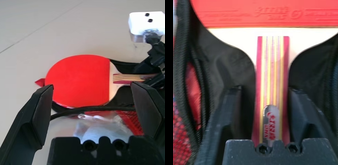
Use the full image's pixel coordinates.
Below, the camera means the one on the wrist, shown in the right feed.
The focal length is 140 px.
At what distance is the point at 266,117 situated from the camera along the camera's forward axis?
3.41 inches

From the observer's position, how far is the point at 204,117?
0.116 m

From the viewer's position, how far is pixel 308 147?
51 mm

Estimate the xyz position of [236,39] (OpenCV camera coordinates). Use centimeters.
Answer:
(-1.3, -2.9, 9.2)

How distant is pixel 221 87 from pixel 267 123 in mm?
53

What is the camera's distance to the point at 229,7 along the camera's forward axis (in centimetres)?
8.9

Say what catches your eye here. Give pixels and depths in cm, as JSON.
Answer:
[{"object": "striped wooden handle", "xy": [271, 68], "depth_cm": 8.6}]

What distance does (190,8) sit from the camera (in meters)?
0.112

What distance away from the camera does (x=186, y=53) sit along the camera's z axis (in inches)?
4.51

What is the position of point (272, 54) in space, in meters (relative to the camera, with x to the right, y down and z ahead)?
(0.011, -0.018, 0.086)

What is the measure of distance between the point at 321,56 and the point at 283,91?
0.050m

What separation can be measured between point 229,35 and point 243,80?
0.037 metres

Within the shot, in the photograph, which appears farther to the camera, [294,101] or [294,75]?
[294,75]

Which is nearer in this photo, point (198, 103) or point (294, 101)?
point (294, 101)

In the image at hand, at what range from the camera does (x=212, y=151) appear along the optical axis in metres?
0.050

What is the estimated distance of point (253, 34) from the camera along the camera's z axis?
0.090m

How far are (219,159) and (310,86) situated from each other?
0.088 meters
